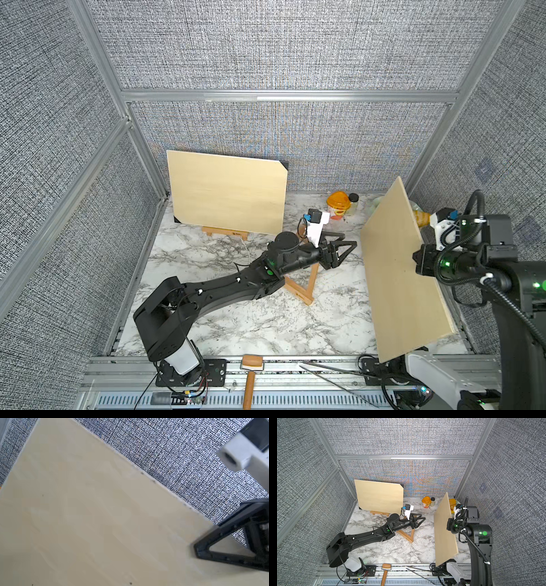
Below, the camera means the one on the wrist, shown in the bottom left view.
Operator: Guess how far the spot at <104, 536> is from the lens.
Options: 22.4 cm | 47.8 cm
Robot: 22.4 cm
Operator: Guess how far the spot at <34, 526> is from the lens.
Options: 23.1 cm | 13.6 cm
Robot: 23.1 cm
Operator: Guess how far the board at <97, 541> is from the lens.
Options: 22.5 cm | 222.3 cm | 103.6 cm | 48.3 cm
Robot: 22.5 cm
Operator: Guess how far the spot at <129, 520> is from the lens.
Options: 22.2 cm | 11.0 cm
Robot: 22.2 cm
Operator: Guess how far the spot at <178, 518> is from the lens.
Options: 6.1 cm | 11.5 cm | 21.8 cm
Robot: 21.8 cm
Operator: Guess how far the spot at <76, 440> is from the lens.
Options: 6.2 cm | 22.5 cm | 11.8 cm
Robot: 22.5 cm
